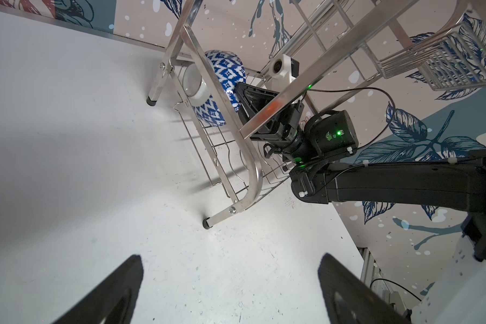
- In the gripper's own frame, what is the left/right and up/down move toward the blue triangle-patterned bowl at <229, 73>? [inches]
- Move the gripper 0.1 in right and 2.8 in up.
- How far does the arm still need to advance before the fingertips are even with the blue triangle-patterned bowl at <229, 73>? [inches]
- Close to 8.8 in.
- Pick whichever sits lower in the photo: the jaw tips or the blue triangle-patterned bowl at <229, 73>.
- The jaw tips are lower in the photo.
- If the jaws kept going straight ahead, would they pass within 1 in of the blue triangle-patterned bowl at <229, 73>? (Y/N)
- N.
